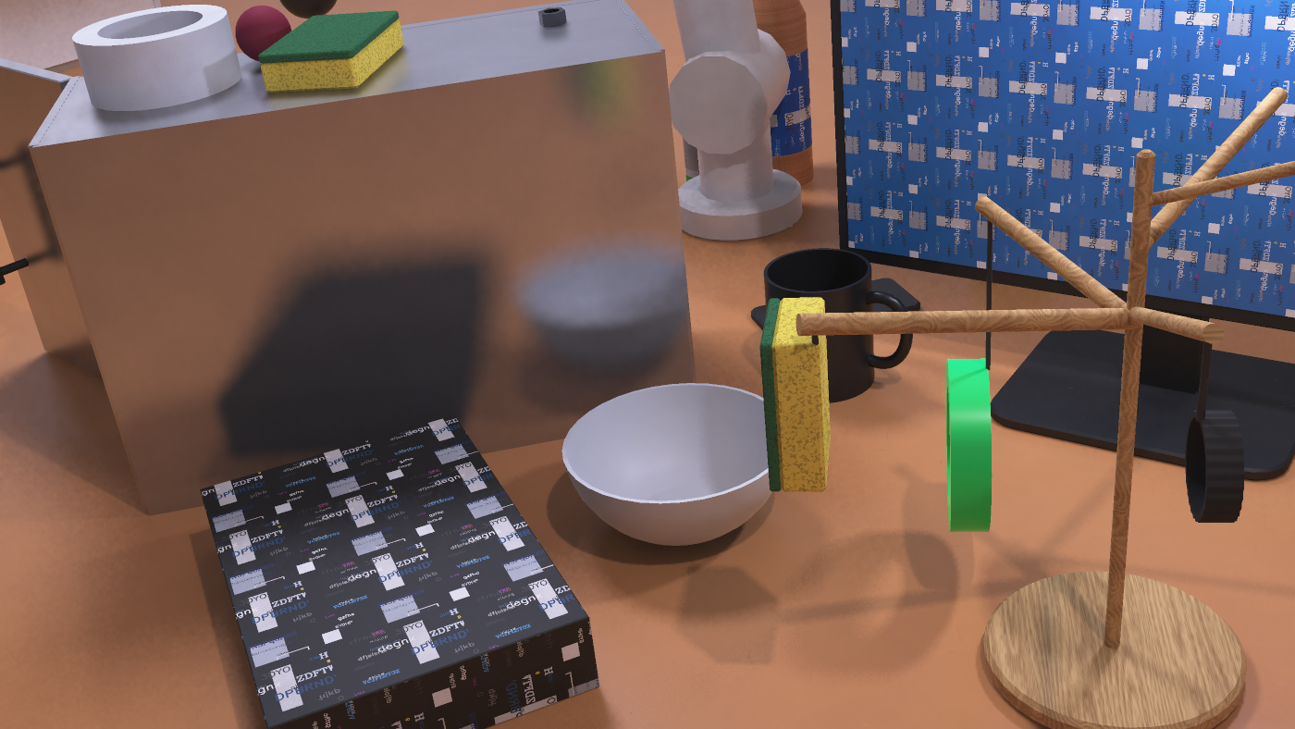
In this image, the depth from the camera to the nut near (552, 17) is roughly 43.5 inches.
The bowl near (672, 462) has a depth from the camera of 42.0 inches.
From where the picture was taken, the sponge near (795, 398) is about 28.8 inches away.
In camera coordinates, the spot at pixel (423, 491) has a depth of 38.9 inches.
